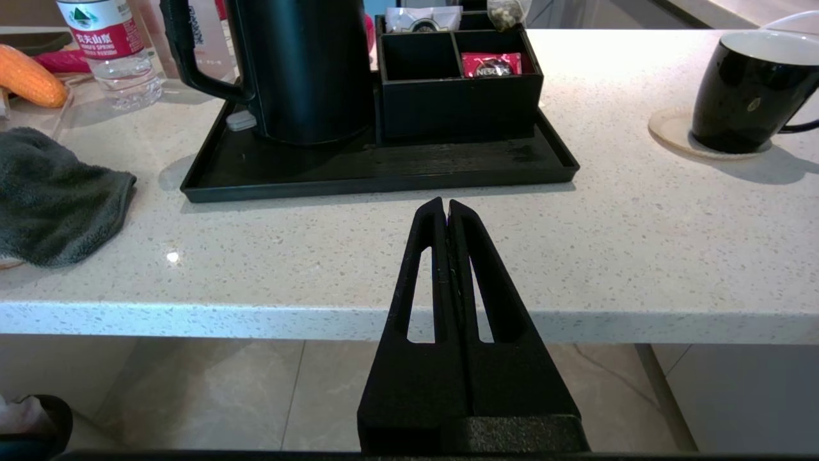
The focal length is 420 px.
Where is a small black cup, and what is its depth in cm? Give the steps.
Position in the image: (743, 90)
Edge pixels: (743, 152), (772, 30)
Size in the image = √((772 - 743)² + (152 - 30)²) = 125 px
Real size ≈ 11.7 cm
Depth = focal length · real size / size in the image = 420 · 11.7 / 125 = 39.3 cm
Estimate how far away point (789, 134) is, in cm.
43.9
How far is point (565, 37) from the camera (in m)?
0.616
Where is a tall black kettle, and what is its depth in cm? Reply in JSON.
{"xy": [300, 70], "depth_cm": 38.4}
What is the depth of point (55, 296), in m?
0.302
